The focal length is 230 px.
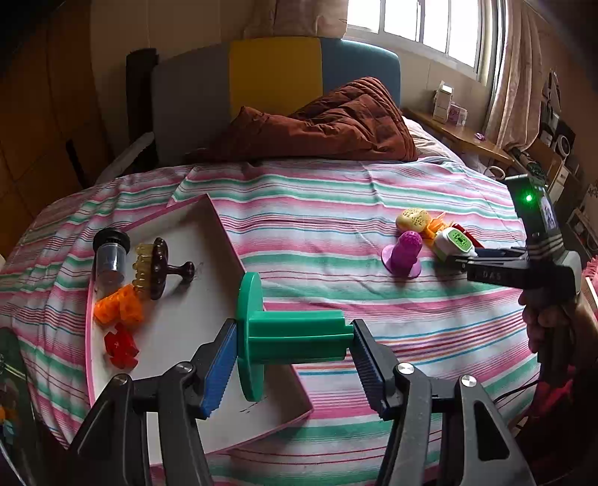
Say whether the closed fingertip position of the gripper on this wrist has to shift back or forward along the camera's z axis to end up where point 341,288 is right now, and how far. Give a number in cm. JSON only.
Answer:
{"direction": "forward", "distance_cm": 10.9}

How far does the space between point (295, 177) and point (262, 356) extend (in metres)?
0.345

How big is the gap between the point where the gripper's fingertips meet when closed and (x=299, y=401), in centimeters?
8.3

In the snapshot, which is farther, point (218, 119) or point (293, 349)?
point (218, 119)

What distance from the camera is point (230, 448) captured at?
0.115 m

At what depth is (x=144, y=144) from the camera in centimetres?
73.1

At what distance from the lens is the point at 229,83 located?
709 millimetres

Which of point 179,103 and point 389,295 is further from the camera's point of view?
point 179,103

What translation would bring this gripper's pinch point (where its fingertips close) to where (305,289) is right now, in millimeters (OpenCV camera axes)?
(12, -5, 103)

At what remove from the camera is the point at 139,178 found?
0.426 metres

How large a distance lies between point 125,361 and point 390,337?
25.8cm

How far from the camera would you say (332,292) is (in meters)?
0.235

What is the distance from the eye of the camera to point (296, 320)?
114 millimetres

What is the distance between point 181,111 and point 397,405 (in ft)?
3.654

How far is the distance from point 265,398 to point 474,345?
229 millimetres

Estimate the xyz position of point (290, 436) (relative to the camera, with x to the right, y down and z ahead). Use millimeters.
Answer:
(-3, 138, 141)

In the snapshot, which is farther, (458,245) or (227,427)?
(458,245)

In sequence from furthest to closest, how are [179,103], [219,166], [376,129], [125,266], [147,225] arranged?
1. [179,103]
2. [376,129]
3. [219,166]
4. [147,225]
5. [125,266]

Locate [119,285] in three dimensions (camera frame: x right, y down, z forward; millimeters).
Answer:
(-223, 31, 230)

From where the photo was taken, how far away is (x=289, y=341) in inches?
4.25

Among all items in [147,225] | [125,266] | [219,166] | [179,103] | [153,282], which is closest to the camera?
[153,282]

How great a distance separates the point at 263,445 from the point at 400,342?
154 millimetres

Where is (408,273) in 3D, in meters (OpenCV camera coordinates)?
(0.140, 0.016, 0.258)

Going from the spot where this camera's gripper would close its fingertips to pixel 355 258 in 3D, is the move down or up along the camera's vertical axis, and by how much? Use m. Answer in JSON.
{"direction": "up", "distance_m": 0.037}

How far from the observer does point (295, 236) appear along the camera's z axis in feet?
0.946

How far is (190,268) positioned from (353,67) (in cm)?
101.2

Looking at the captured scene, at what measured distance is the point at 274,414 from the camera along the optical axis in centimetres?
15.3
